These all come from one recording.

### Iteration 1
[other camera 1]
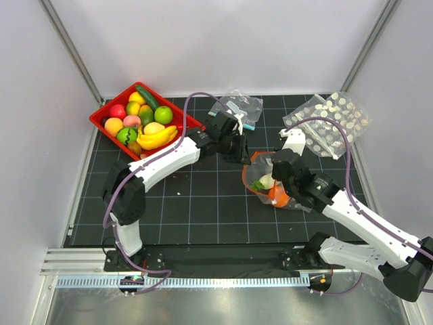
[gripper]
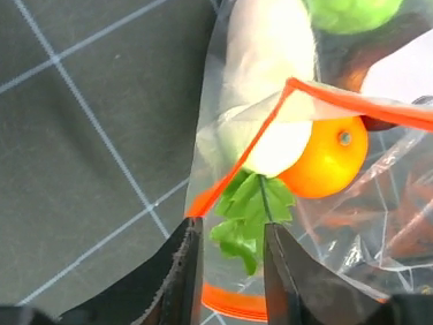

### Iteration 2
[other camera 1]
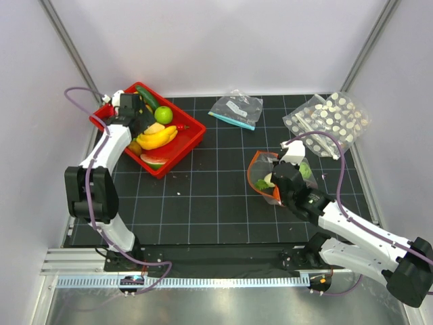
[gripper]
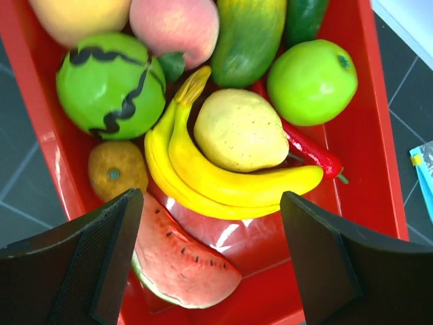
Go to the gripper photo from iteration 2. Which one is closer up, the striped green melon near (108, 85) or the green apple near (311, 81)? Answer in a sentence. The striped green melon sits closer.
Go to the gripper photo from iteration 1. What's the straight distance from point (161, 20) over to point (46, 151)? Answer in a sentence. They're about 10 cm apart.
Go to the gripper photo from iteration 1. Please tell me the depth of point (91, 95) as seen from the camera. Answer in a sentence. I'd say 27 cm.
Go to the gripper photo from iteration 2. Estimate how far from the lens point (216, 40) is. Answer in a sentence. The depth is 23 cm.
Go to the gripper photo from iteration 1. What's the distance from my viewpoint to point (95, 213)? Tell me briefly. Roughly 28 cm from the viewpoint.
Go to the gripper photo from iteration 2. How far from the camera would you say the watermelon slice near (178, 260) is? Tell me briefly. Depth: 26 cm.
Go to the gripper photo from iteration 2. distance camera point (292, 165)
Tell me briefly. Close to 28 cm.
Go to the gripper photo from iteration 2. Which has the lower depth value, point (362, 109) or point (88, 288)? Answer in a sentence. That's point (88, 288).
